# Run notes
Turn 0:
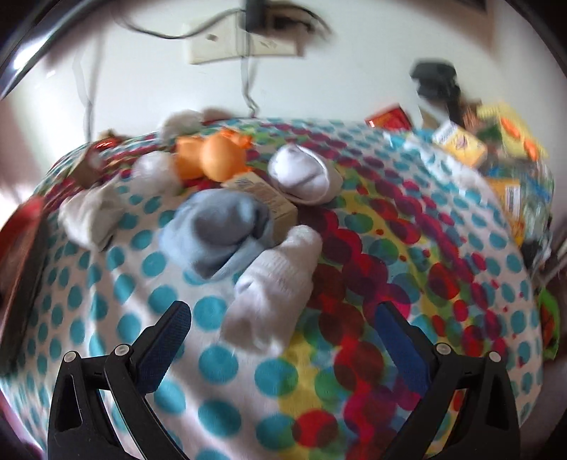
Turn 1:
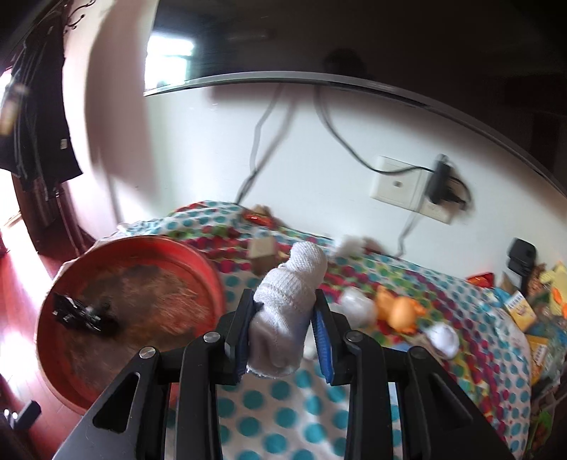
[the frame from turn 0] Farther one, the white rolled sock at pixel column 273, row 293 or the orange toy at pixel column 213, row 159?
The more distant is the orange toy.
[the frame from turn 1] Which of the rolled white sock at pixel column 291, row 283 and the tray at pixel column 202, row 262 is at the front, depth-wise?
The rolled white sock, it seems.
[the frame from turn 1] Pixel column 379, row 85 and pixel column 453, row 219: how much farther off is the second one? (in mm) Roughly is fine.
It's 128 mm farther away.
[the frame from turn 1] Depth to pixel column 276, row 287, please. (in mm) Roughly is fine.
The camera is 110 mm from pixel column 276, row 287.
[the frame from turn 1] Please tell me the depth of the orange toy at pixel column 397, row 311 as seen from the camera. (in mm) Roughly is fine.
About 267 mm.
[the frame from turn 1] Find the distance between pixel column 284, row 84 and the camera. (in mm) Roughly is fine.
That's 344 mm.
